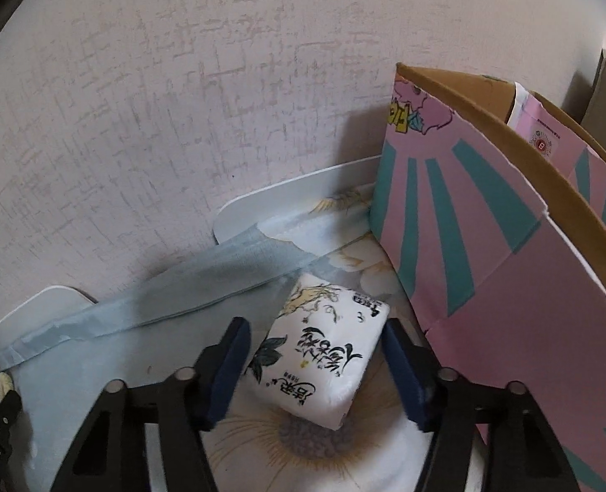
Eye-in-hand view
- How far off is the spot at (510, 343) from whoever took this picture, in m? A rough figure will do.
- 0.06 metres
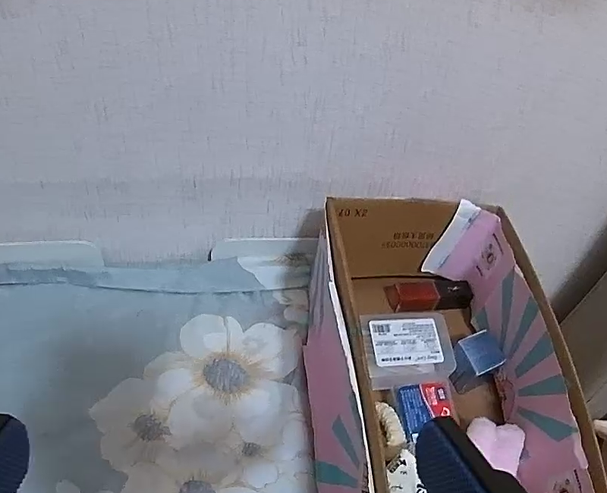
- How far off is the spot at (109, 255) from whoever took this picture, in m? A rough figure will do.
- 0.43 metres
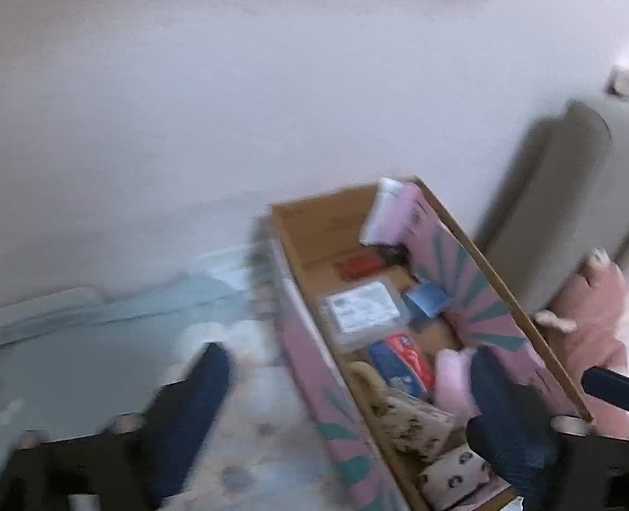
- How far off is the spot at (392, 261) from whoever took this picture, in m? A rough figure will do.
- 0.44 metres
